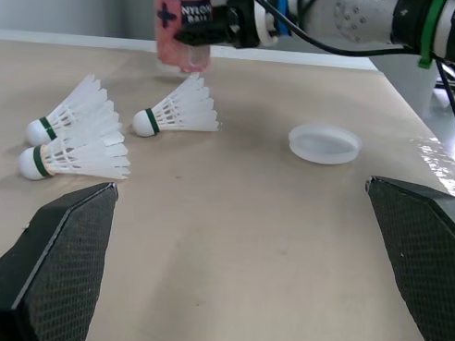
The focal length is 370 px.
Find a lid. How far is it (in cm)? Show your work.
Position in the image: (318, 142)
Endpoints: (290, 139), (358, 149)
Apparent span = √((358 − 290)² + (149 − 139)²) = 69 px
True span ≈ 6.6 cm
Depth = focal length × true span ÷ apparent span = 370 × 6.6 ÷ 69 = 35.4 cm
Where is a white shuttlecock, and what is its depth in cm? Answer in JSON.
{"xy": [187, 109], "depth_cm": 36.3}
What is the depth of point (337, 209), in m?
0.273
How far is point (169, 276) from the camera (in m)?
0.210
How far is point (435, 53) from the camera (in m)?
0.321
